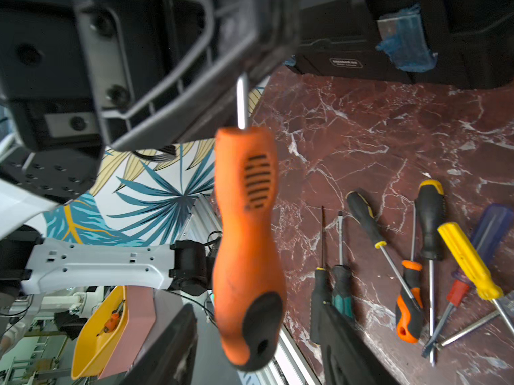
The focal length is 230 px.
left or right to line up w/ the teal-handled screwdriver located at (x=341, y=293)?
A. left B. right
B
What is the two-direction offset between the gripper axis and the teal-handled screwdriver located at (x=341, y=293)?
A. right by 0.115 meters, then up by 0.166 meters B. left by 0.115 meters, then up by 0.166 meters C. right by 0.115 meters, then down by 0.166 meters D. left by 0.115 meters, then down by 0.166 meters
C
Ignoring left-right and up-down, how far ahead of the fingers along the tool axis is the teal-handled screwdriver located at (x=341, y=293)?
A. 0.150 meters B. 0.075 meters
A
